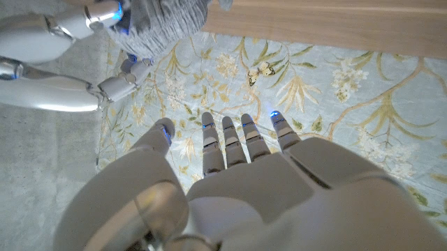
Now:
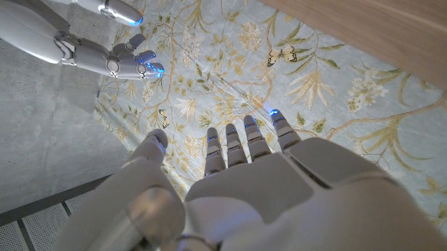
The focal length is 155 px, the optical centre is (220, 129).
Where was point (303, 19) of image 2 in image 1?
[268, 37]
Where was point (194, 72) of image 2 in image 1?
[184, 113]
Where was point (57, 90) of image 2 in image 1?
[56, 172]
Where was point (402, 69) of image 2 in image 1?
[372, 50]
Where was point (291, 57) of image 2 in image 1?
[269, 71]
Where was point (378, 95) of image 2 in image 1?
[360, 79]
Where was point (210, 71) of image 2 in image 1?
[199, 107]
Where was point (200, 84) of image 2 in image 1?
[192, 121]
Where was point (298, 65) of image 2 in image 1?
[278, 76]
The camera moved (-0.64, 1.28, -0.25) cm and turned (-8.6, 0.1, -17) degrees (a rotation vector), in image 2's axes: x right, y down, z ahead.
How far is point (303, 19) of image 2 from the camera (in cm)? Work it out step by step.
Match in image 1: (268, 37)
Lens distortion: small, but non-square pixels can throw off triangulation
Depth: about 42.1 cm
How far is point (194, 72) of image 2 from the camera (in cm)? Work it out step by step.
Match in image 1: (184, 113)
Lens distortion: small, but non-square pixels can throw off triangulation
Depth: about 61.2 cm
